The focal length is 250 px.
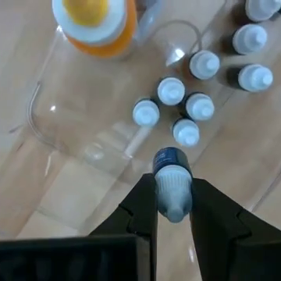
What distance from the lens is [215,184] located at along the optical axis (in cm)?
22.1

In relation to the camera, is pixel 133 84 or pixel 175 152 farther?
pixel 133 84

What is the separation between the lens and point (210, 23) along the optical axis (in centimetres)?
18.3

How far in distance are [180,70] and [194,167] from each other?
3.22 inches

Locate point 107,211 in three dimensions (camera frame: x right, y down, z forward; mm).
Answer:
(-30, 65, 231)

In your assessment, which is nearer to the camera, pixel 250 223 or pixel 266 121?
pixel 250 223

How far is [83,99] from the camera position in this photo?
202mm

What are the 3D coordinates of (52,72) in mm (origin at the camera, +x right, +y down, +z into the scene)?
(-67, -52, 196)

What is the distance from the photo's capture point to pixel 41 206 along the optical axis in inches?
9.07

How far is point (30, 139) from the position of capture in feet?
0.696

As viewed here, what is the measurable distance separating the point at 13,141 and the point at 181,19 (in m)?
0.164

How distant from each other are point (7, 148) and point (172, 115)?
14.0 cm

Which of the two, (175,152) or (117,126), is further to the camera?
(117,126)

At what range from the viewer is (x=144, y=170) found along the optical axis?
0.716ft

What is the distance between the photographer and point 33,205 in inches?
9.06

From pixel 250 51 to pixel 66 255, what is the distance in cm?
15.9

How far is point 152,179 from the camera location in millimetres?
99

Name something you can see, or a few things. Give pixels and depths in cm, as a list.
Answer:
- clustered bottles (170, 90): 16.0 cm
- blue-banded food coloring bottle (173, 186): 9.6 cm
